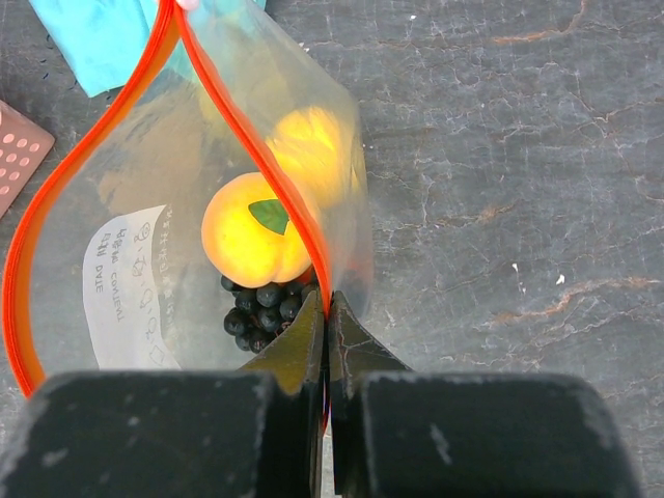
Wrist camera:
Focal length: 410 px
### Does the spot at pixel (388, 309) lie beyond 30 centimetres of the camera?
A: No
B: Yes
B

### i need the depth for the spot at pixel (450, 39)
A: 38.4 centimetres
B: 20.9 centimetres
A

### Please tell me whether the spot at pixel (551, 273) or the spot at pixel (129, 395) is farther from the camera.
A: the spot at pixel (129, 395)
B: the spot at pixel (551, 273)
B

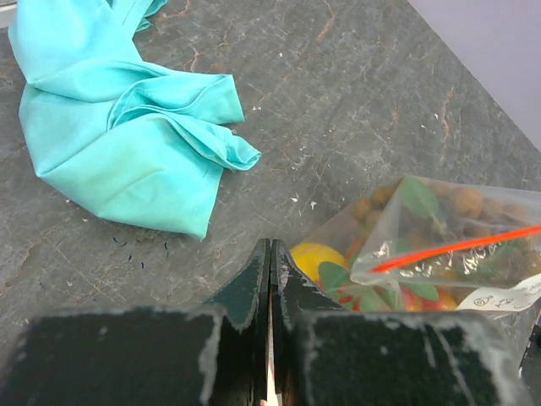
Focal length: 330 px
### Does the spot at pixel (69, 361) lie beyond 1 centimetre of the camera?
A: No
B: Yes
B

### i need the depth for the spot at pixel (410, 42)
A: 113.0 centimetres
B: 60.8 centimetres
B

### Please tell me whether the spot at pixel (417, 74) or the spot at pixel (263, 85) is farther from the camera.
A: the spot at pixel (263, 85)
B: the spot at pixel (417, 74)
B

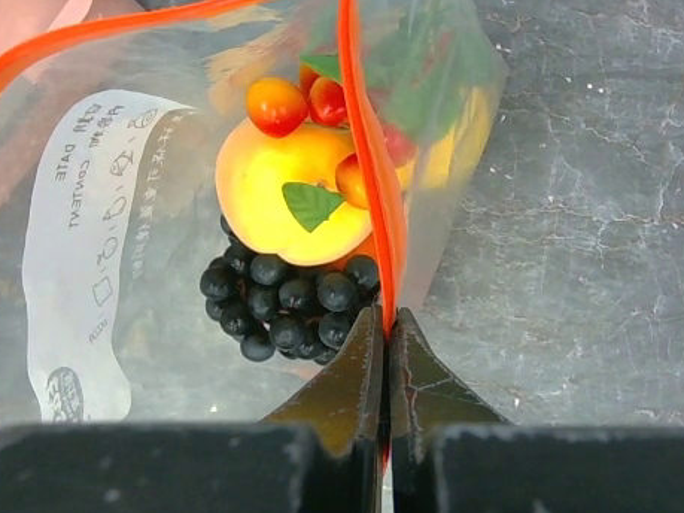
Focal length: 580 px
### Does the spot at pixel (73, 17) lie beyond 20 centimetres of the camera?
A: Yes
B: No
A

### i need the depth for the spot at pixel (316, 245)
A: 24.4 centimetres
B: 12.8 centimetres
A

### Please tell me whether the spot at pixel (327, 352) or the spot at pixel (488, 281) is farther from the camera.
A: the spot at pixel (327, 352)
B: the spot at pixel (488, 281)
B

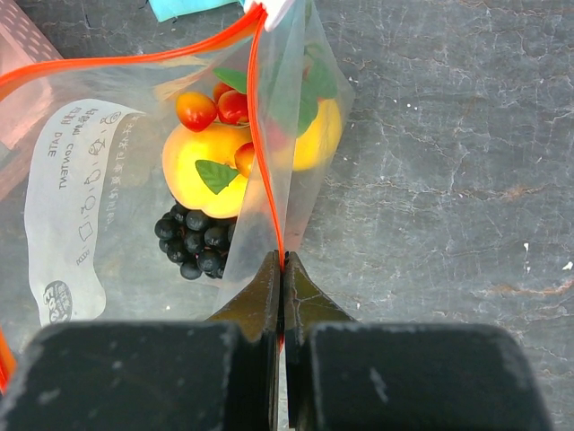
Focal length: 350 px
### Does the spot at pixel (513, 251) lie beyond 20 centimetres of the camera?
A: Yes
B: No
A

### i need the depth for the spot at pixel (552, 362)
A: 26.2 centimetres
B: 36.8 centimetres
B

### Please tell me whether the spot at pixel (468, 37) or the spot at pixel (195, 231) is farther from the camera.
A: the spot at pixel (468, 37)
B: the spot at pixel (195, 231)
A

